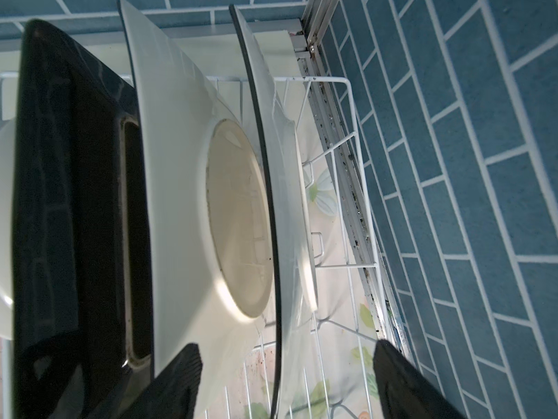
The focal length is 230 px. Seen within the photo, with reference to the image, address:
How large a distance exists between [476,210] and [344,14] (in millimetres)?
342

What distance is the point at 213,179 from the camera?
152mm

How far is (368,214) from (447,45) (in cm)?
17.9

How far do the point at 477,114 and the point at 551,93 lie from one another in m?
0.05

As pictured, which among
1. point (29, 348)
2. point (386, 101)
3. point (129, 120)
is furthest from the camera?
point (386, 101)

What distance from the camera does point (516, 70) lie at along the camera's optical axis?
197 mm

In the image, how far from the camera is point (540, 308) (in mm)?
213

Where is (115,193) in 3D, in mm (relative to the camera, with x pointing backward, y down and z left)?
(-139, -8, 94)

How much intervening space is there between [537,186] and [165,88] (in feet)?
0.97

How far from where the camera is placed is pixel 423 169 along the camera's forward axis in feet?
1.00

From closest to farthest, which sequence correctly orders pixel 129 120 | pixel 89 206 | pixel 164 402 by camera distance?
1. pixel 164 402
2. pixel 89 206
3. pixel 129 120

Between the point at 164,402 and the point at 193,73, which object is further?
the point at 193,73

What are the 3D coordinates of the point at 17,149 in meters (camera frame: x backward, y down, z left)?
(-0.109, -0.025, 0.116)

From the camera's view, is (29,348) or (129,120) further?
(129,120)

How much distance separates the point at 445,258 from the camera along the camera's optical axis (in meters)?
0.30

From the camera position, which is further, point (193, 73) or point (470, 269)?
point (470, 269)

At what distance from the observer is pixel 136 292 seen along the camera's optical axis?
0.14 m

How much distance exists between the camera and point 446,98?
257 millimetres

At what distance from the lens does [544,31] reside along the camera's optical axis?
17.8cm

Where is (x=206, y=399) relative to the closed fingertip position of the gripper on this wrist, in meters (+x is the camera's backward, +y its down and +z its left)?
(-0.041, 0.049, 0.043)

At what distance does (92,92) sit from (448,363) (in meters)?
0.49

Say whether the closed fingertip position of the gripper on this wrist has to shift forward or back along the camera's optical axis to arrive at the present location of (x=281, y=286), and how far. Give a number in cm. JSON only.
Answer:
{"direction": "forward", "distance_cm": 2.5}

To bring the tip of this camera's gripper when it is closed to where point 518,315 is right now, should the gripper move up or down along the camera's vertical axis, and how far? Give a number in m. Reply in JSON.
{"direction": "down", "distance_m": 0.047}

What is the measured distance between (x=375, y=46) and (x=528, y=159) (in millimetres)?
235

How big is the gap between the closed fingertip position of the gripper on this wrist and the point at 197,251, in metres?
0.07

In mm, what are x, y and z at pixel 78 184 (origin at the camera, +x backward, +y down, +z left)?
(-124, -12, 103)

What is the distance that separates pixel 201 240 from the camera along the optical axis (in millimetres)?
132
